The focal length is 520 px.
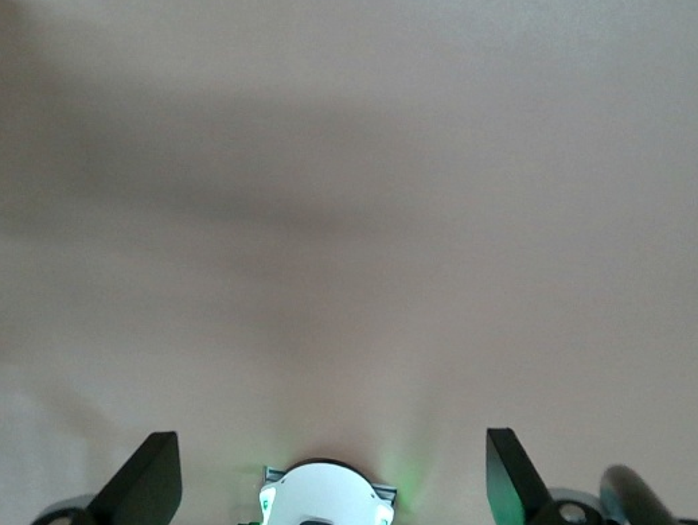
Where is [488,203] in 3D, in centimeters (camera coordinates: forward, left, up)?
(55.1, -15.0, 6.3)

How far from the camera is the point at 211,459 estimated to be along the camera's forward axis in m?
0.747

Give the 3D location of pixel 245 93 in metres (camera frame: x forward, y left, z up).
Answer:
(0.539, 0.107, 0.176)

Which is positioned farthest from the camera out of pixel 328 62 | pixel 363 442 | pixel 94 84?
pixel 363 442

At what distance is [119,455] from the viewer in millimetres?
766

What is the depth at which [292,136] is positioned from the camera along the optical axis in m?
0.551

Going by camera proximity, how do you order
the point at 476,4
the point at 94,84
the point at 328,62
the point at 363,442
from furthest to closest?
the point at 363,442 → the point at 94,84 → the point at 328,62 → the point at 476,4

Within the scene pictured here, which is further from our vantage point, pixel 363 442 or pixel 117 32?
pixel 363 442

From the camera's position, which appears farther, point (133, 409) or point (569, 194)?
point (133, 409)

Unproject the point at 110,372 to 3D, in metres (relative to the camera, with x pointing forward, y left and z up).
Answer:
(0.708, 0.318, -0.146)

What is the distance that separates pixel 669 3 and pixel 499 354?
401 mm

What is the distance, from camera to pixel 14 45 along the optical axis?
1.808 feet

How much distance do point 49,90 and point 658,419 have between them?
80.4 centimetres

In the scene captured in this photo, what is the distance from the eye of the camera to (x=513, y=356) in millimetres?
619

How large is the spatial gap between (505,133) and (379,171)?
13.4cm

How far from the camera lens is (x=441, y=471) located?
70.3 cm

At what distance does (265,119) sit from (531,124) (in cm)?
27.4

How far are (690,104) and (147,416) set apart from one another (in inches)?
29.63

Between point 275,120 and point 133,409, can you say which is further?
point 133,409

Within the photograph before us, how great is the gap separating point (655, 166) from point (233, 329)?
51.1 centimetres

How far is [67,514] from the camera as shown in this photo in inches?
4.33

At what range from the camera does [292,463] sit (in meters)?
0.731

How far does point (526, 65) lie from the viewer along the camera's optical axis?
0.493 m
